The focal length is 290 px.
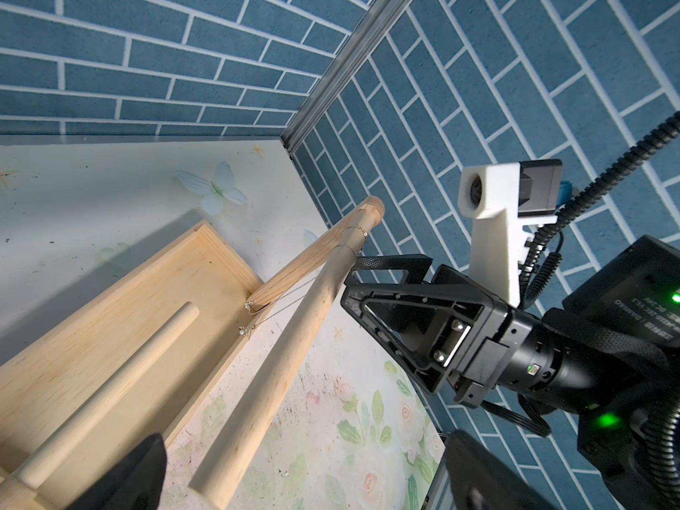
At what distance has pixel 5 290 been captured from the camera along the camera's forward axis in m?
0.238

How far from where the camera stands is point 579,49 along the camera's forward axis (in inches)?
15.92

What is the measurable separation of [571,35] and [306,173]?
469 millimetres

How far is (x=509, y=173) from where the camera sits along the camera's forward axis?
0.575ft

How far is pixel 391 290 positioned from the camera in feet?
0.616

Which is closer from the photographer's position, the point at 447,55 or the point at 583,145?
the point at 583,145

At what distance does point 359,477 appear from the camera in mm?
434

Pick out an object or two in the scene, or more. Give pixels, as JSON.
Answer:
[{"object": "thin silver necklace", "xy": [355, 230]}]

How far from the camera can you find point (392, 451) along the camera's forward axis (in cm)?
49.9

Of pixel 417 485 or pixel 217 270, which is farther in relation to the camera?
pixel 417 485

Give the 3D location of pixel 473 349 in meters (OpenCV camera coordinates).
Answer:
(0.072, 0.049, 0.164)

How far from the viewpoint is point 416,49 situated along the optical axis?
50.2 cm

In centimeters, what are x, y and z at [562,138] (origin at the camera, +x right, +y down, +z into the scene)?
(29.5, -14.4, 43.3)

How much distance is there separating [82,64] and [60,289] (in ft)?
0.765

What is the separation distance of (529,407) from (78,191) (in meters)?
0.493

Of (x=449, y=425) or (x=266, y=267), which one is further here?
(x=449, y=425)

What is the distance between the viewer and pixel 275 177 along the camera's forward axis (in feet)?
1.864

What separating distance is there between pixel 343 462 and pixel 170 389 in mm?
280
